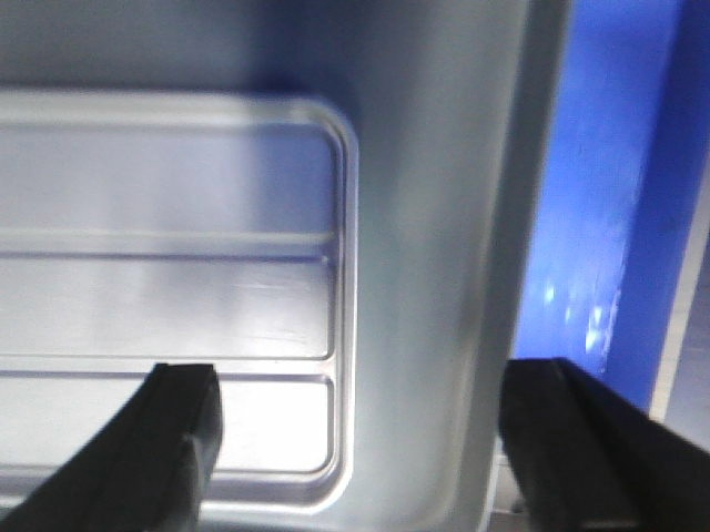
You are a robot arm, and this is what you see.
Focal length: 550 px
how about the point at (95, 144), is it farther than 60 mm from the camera yes
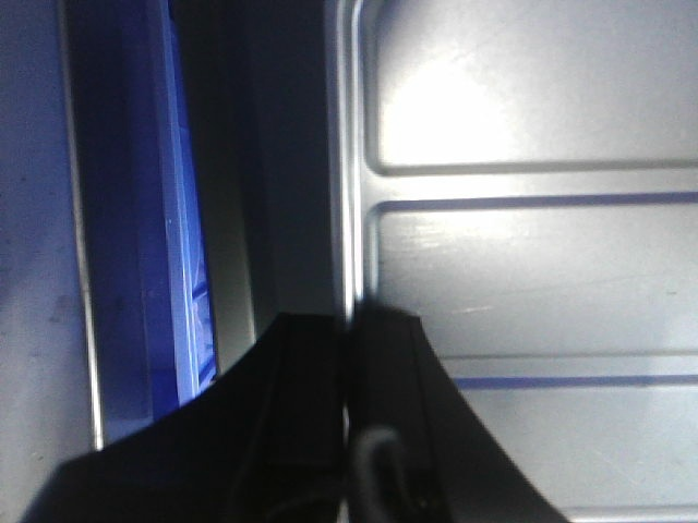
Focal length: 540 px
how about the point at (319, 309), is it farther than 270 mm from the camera no
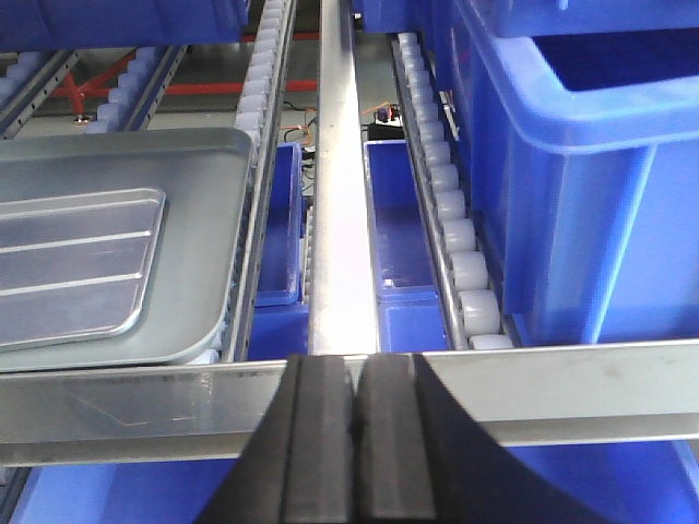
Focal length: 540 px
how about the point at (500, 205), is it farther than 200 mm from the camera yes
